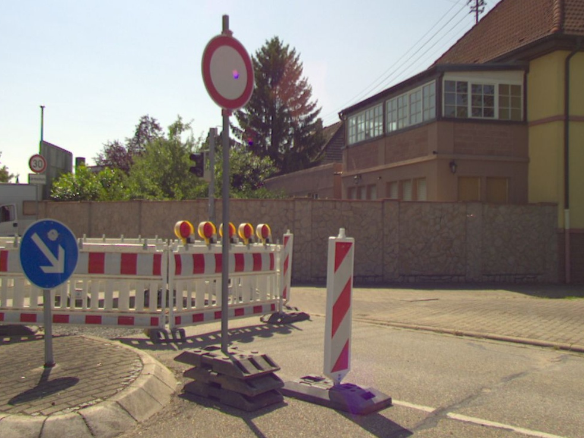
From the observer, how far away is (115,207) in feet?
53.5

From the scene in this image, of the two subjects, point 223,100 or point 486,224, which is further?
point 486,224

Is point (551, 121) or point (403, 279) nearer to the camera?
point (403, 279)

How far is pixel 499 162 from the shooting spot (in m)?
17.8

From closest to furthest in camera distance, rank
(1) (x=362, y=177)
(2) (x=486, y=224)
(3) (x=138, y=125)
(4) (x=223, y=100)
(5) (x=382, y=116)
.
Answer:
(4) (x=223, y=100)
(2) (x=486, y=224)
(5) (x=382, y=116)
(1) (x=362, y=177)
(3) (x=138, y=125)

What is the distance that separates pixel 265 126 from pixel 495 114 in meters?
28.2

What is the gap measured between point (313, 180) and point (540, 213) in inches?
494

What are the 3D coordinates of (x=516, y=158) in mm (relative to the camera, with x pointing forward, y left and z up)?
(17883, -6626, 1749)

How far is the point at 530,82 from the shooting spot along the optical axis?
17864 mm

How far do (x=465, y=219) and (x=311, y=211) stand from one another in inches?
169

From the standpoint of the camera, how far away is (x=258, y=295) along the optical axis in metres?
8.53

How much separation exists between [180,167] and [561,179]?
43.9 ft

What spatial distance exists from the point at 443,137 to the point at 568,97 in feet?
11.7

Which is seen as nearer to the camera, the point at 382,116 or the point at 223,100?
the point at 223,100

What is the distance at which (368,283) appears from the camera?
15.0 metres

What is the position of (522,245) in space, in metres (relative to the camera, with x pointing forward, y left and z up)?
(16.58, -6.28, -0.71)

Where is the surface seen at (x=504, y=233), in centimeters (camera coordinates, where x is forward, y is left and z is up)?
(1639, -574, -37)

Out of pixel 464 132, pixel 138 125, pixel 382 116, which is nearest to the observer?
pixel 464 132

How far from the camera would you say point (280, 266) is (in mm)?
8663

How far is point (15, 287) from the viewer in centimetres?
951

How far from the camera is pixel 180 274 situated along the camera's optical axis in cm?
727

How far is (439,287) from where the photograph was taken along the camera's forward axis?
14788 millimetres

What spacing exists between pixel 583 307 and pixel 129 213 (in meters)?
10.9
